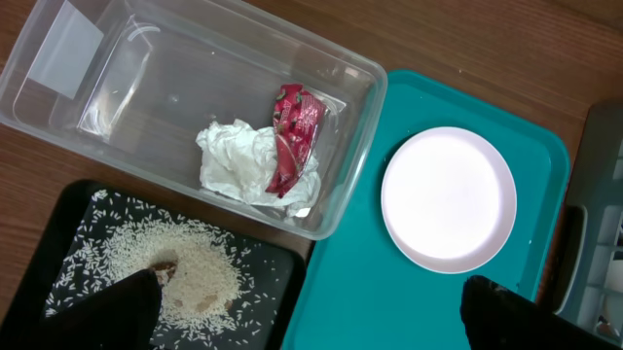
Question: Say which is nearer to the lens: the spot at <232, 180> or the spot at <446, 253>. Reply in plain English.
Answer: The spot at <232, 180> is in front.

Question: Compute the norm of the vector from the spot at <289, 178> to the spot at <446, 253>. Reply in plain English.
Answer: Roughly 23.4 centimeters in a straight line.

Question: I'd like the distance from the camera to the spot at <116, 313>. Reply in plain English.
Answer: About 7.5 centimeters from the camera.

Question: Which is the more distant of the spot at <582, 210> and the spot at <127, 143>? Reply in plain English.
Answer: Looks like the spot at <582, 210>.

Question: Give the depth of the spot at <289, 178> relative to the camera. Reply in plain English.
Answer: About 34.1 centimeters from the camera.

Question: depth from camera for the spot at <214, 37>
Reply in plain English.
Answer: Approximately 38.4 centimeters.

Question: What's the spatial distance between the spot at <127, 143> and the spot at <582, 210>? Reply in plain English.
Answer: I get 59.3 centimeters.

